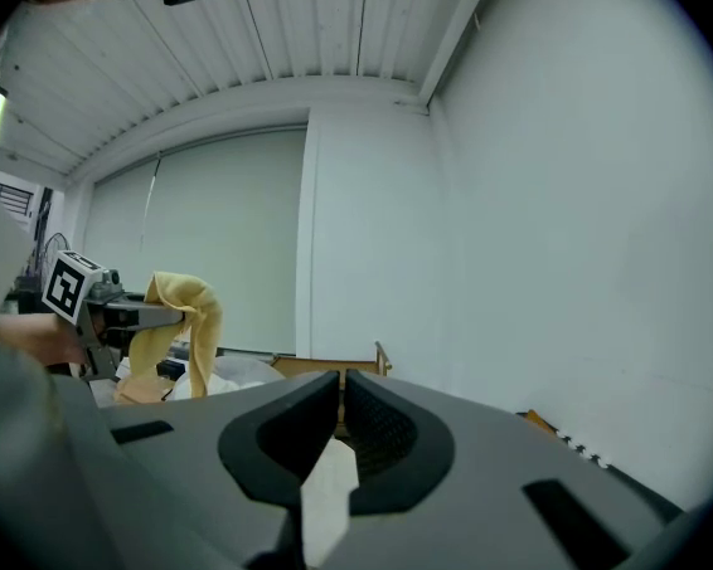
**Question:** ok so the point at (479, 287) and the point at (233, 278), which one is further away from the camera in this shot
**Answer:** The point at (233, 278).

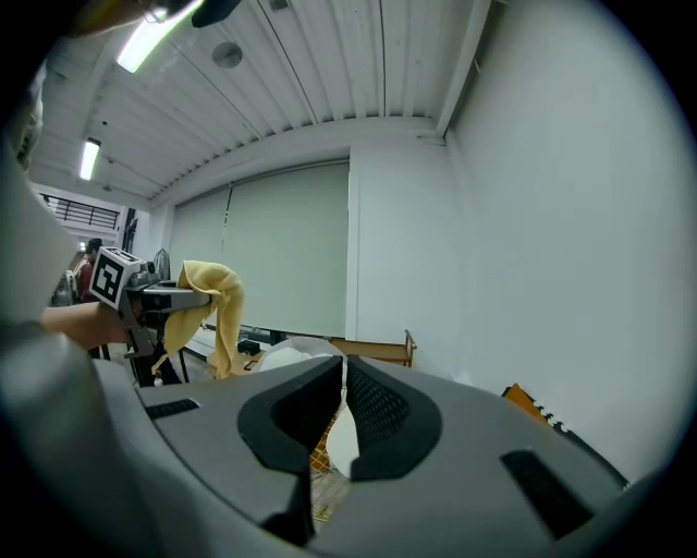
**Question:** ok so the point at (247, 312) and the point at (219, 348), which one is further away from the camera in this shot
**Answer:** The point at (247, 312).

